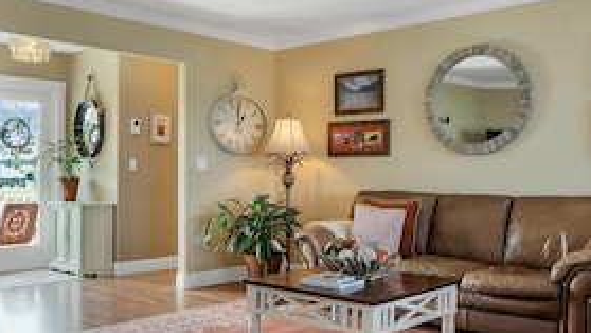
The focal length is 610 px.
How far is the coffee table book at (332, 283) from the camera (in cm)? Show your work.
Edge pixels: (300, 279), (364, 286)
Actual span ~ 35.4 cm
Span in pixels = sqrt((364 - 300)**2 + (286 - 279)**2) = 64 px
Distance from the camera = focal length * actual span / span in pixels = 610 * 35.4 / 64 = 337.4 cm
